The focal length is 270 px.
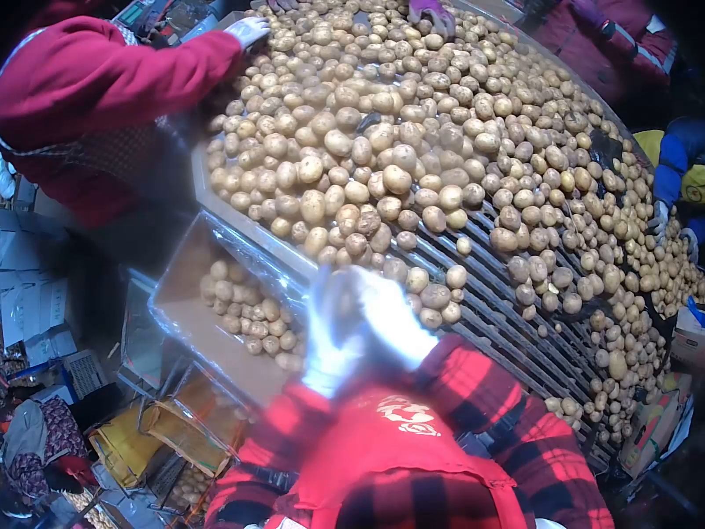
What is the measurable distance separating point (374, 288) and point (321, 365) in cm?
12.3

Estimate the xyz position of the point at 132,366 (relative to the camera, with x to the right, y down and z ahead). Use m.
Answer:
(-0.692, 0.297, 0.598)

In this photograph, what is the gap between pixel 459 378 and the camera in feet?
0.924

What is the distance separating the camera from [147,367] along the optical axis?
65.8 centimetres

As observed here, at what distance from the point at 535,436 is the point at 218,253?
773mm

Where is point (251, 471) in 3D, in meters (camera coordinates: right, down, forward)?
(-0.145, 0.289, 0.282)

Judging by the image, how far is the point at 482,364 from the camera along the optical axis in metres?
0.289

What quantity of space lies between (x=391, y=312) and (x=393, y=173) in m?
0.244

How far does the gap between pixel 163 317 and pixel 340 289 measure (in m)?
0.431

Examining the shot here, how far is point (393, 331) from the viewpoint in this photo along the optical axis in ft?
1.021

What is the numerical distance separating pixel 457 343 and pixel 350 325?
0.138m

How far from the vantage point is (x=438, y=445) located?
20.2 centimetres

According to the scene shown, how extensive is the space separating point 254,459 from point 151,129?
695 millimetres

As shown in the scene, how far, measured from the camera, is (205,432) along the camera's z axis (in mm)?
578

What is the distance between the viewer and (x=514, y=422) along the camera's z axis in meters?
0.261

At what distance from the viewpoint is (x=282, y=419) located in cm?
31.1

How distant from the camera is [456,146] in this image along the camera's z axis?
471mm

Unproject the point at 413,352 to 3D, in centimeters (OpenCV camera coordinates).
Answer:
(7.2, 10.3, 30.3)
